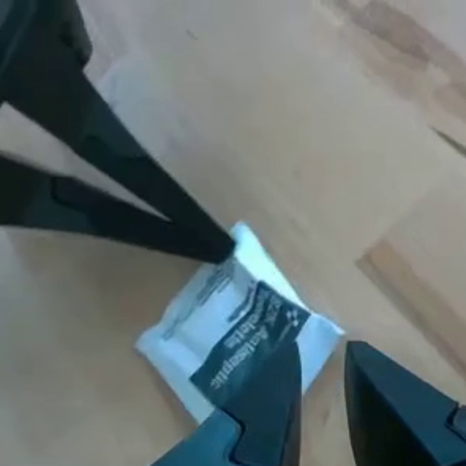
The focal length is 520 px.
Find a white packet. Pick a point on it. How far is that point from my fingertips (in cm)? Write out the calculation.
Where the fingertips would meet: pixel (333, 370), depth ≈ 10.9 cm
White packet: pixel (239, 313), depth ≈ 15.0 cm
Forward = object depth − fingertip depth = 15.0 − 10.9 = 4.1 cm
Right of the fingertips ≈ -2.3 cm
Down from the fingertips ≈ -1.0 cm
Total distance = √(forward² + right² + down²) = √(4.1² + (-2.3)² + (-1.0)²) = 4.8 cm
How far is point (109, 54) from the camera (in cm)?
20.3
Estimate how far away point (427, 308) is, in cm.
13.7
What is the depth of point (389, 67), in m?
0.16
